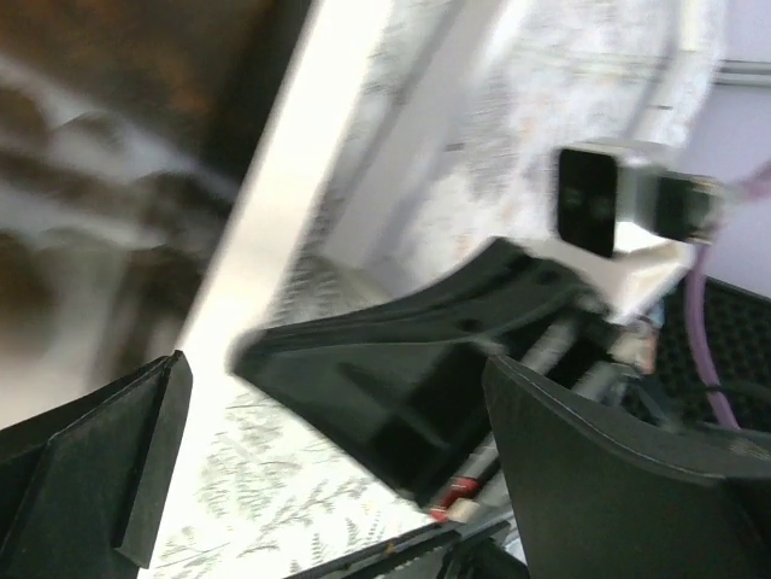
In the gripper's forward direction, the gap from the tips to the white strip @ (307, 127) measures 7 centimetres.
